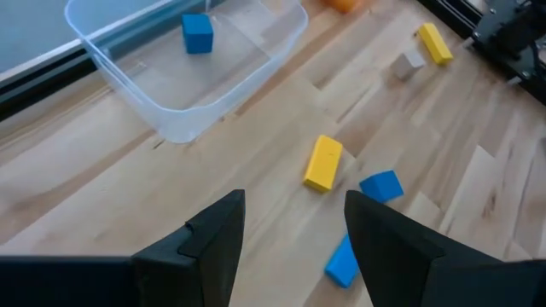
What planar move lines the claw up with the plain wooden cube located at (408, 63), no forward motion? A rough figure will do.
Answer:
181 mm right and 46 mm up
Would the jaws have to travel up or down in the wrist-cam image to be aimed directly at the blue cube located at (198, 33)?
Answer:
up
Which direction and how far sideways to align the fingertips with the blue cube located at (198, 33)? A rough figure will do.
Answer:
95 mm left
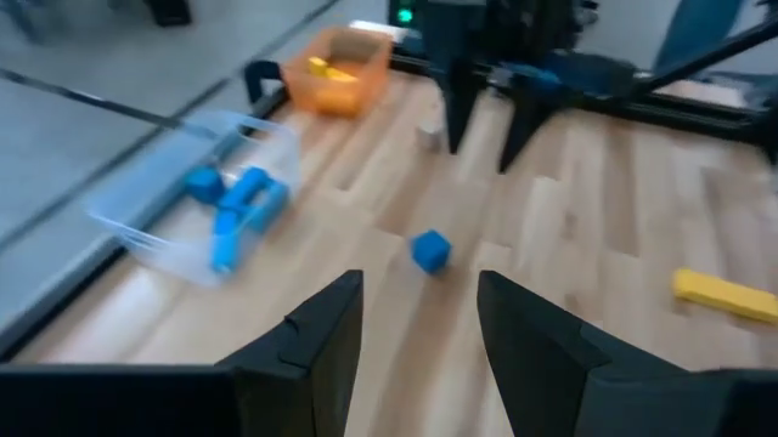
Which direction and how far sideways to align the fingertips with the yellow bar located at (700, 289)? A rough figure will do.
Answer:
311 mm right
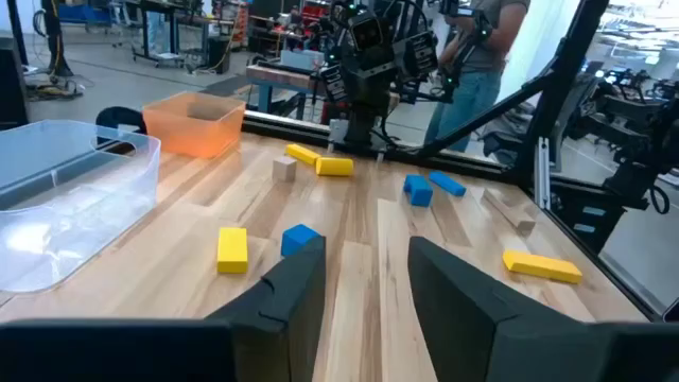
Which direction and how far sideways to align the fingertips with the yellow block located at (524, 263)? A rough figure will do.
Answer:
219 mm right
